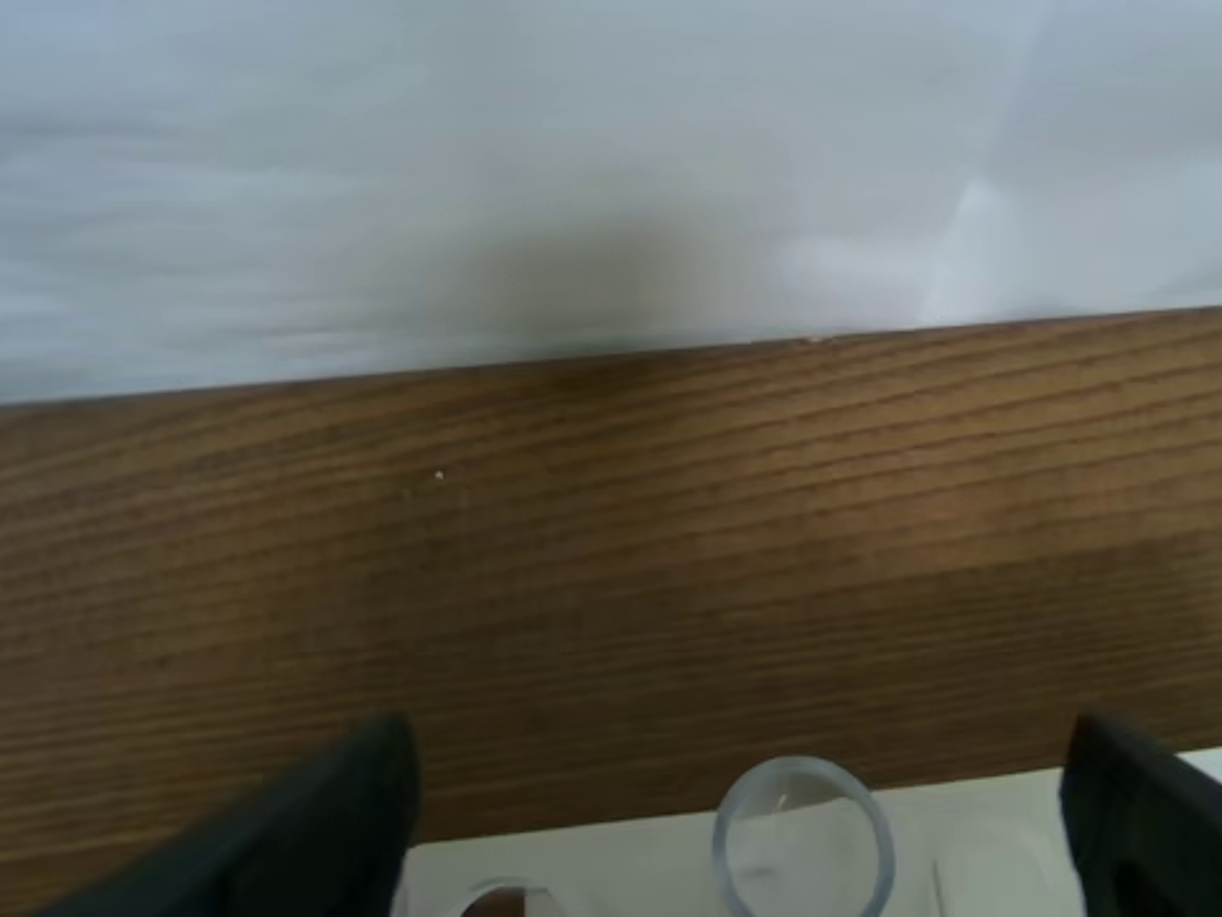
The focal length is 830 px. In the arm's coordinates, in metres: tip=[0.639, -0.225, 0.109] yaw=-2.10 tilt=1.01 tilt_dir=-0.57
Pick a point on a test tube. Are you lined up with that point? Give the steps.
Test tube: at (803, 834)
Spot straight below the gripper: (725, 853)
Error right in the picture ≈ 0.018 m
Error up in the picture ≈ 0.005 m
Picture right, in the arm's axes = (cos(yaw), sin(yaw)) = (cos(-2.10), sin(-2.10)) = (-0.505, -0.863)
Picture up, in the arm's axes = (-sin(yaw), cos(yaw)) = (0.863, -0.505)
Move = error right × picture right + error up × picture up = 0.018 × (-0.505, -0.863) + 0.005 × (0.863, -0.505) = (-0.005, -0.018) m
New position = tip + move = (0.639, -0.225) + (-0.005, -0.018) = (0.634, -0.243) m
Length of the move = √((-0.005)² + (-0.018)²) = 0.019 m
Lined up (within 0.02 m)? 0.019 < 0.02, so yes
